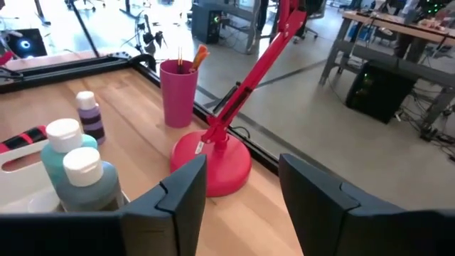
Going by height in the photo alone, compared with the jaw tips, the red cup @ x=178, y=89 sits higher.
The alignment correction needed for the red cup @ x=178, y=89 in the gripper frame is 10.5 centimeters to the left and 3.8 centimeters down.
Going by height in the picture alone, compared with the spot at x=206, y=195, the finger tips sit higher.
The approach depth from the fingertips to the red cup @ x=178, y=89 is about 35.0 centimeters.
